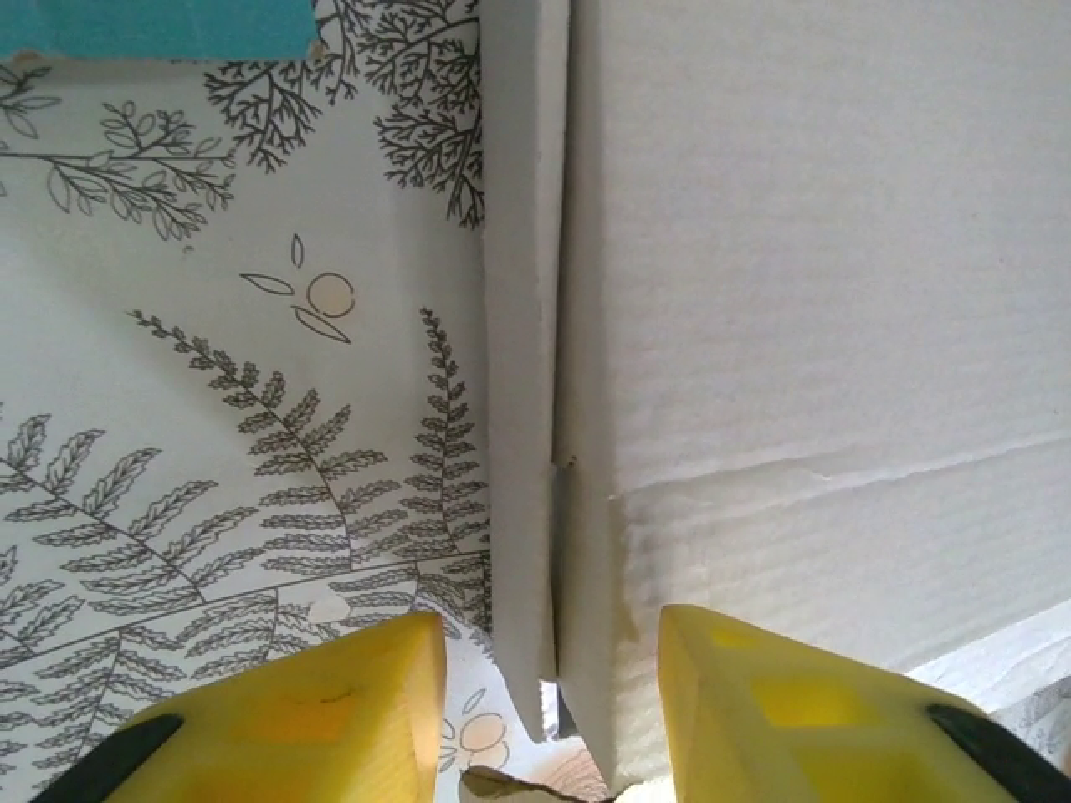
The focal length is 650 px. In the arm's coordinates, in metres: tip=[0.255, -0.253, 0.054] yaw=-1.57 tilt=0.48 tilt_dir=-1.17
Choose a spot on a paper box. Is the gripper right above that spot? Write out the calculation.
Paper box: pixel (812, 368)
Going straight down, the gripper lands at: (465, 531)
Error right in the picture ≈ 0.062 m
Error up in the picture ≈ 0.031 m
Picture right, in the arm's axes = (cos(yaw), sin(yaw)) = (cos(-1.57), sin(-1.57)) = (0.001, -1.000)
Picture up, in the arm's axes = (-sin(yaw), cos(yaw)) = (1.000, 0.001)
Move = error right · picture right + error up · picture up = 0.062 · (0.001, -1.000) + 0.031 · (1.000, 0.001) = (0.031, -0.062) m
Goal = tip + move = (0.255, -0.253) + (0.031, -0.062) = (0.286, -0.315) m
Distance to move = √(0.031² + (-0.062)²) = 0.069 m
Lined up (within 0.02 m)? 0.069 ≥ 0.02, so no
